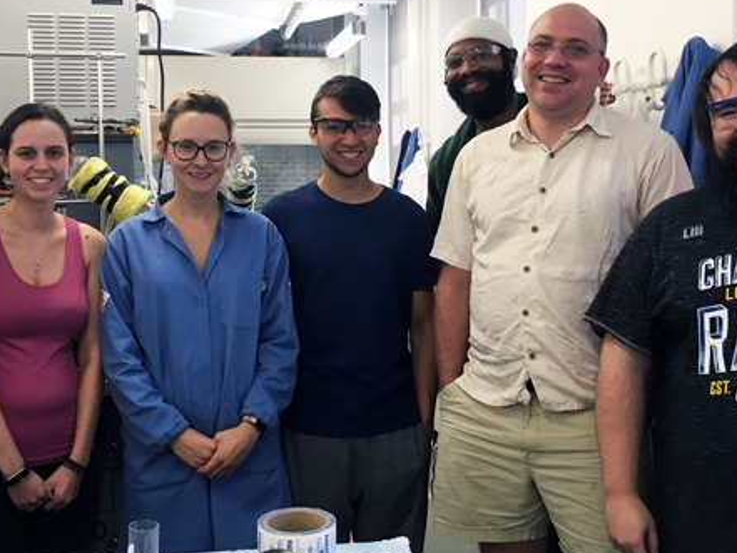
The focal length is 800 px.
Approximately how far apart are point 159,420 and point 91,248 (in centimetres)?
51

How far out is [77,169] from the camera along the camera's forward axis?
2.78 m

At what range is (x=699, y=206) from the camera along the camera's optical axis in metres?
1.53

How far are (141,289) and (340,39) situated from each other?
5064mm

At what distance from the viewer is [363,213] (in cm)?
203

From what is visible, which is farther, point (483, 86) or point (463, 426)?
point (483, 86)

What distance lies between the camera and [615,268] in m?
1.60

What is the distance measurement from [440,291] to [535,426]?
1.29 ft

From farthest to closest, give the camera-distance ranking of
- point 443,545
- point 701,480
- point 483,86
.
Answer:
point 443,545
point 483,86
point 701,480

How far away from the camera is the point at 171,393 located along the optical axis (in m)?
1.86

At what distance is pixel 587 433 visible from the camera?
67.5 inches

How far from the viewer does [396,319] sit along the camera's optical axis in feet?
6.62

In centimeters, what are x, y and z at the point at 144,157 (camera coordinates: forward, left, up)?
(366, 103, 54)

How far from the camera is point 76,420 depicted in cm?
192

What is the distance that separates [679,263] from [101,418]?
1598 mm

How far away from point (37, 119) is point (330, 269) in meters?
0.80

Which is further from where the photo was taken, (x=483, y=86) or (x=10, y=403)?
(x=483, y=86)

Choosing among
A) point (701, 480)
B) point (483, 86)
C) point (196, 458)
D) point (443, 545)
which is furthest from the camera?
point (443, 545)

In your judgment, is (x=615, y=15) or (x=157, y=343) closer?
(x=157, y=343)

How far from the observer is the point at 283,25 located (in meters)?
7.51

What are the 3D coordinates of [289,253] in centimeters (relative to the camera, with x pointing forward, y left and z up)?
(203, 20, 6)

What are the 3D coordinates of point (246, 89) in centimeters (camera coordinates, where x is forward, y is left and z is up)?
(740, 113, 173)

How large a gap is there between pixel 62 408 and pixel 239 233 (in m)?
0.59
